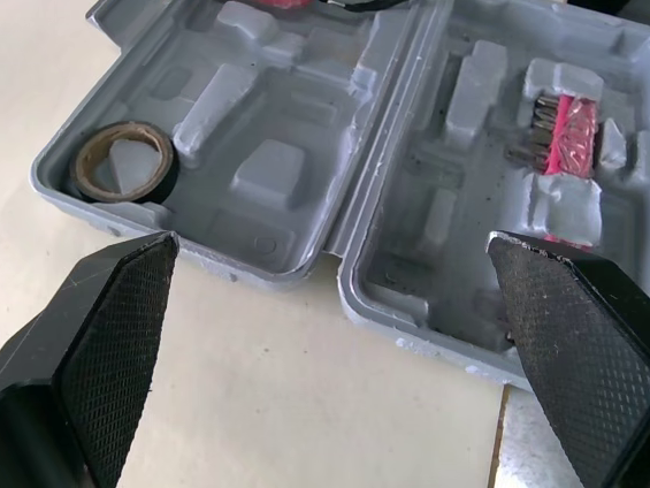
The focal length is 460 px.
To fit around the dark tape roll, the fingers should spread 4.3 cm.
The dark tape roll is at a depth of 19.1 cm.
